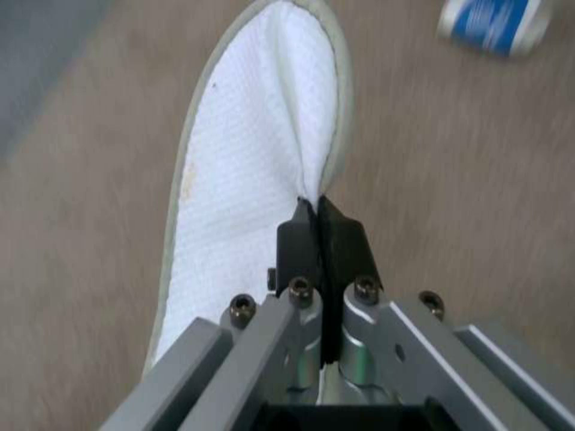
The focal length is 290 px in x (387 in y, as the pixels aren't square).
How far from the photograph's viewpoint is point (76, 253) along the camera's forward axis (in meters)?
0.47

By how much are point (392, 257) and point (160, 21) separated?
0.66m

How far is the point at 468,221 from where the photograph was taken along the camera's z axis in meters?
0.31

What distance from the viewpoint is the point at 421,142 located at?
0.36 m

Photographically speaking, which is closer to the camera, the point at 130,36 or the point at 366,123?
the point at 366,123

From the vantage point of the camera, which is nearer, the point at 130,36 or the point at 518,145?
the point at 518,145

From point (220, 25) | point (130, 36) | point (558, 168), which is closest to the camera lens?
point (558, 168)

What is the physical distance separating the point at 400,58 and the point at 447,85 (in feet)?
0.24

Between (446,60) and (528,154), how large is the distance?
14.5 cm

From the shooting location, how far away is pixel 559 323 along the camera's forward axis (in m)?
0.26

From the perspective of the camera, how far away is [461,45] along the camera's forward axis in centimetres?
39.9

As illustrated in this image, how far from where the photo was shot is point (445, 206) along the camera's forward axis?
32.4 cm

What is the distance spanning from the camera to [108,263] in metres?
0.44

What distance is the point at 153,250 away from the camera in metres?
0.42

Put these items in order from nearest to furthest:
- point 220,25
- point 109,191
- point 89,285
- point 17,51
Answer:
point 89,285 < point 109,191 < point 220,25 < point 17,51

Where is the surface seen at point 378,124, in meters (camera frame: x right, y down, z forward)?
(0.122, -0.089, 0.391)

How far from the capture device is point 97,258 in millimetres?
449

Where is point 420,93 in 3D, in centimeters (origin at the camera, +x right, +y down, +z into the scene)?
(17.9, -12.2, 39.1)

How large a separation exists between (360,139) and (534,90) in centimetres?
20.6

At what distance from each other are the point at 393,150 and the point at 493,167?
0.358 ft

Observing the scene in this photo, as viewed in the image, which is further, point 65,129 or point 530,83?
point 65,129

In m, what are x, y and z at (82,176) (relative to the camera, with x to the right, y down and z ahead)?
(-0.385, -0.050, 0.539)

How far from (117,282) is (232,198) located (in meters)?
0.35
